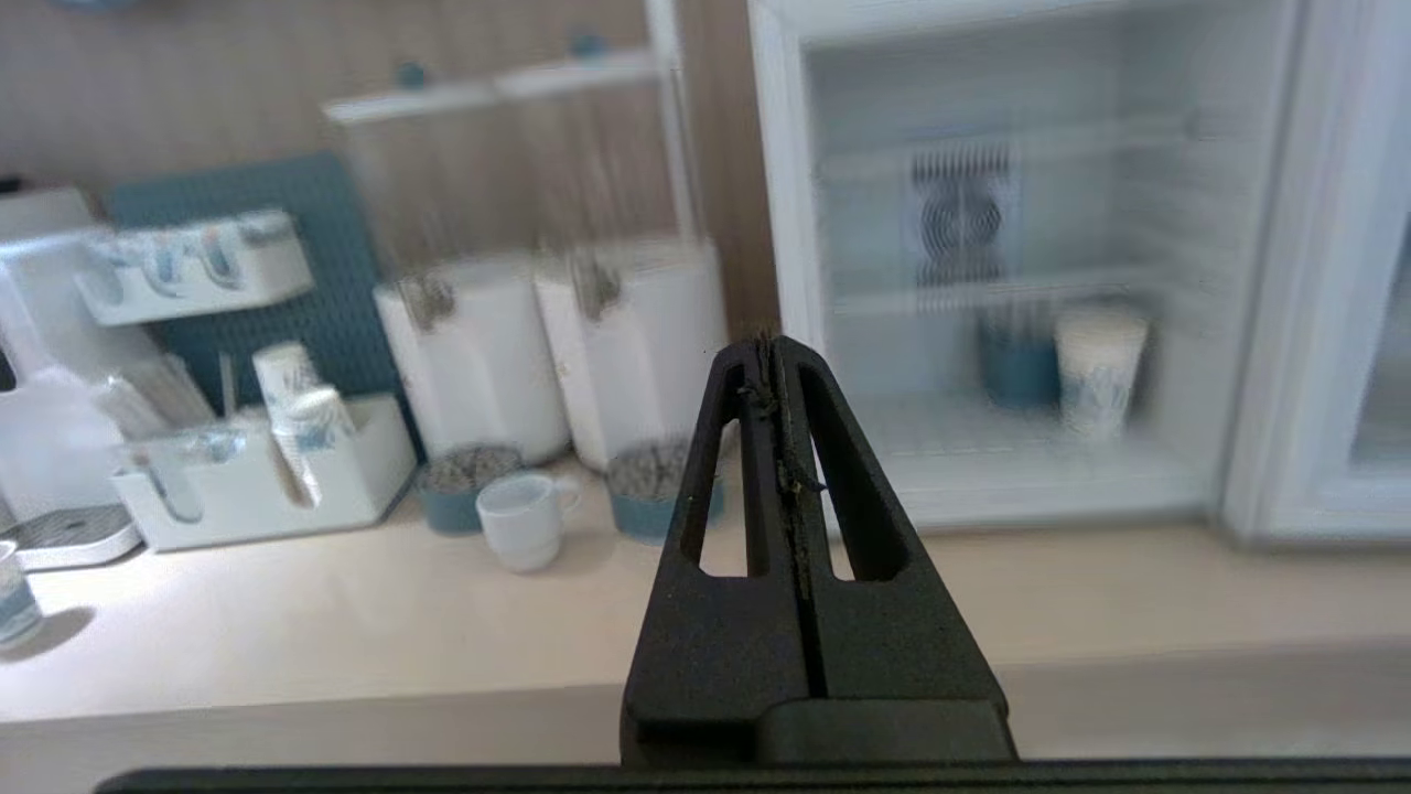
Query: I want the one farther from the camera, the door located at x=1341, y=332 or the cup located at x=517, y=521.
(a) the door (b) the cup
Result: (b)
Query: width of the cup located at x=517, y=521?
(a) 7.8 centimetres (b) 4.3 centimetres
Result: (a)
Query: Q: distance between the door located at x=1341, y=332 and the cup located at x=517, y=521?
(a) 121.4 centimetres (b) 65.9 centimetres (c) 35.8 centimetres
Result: (b)
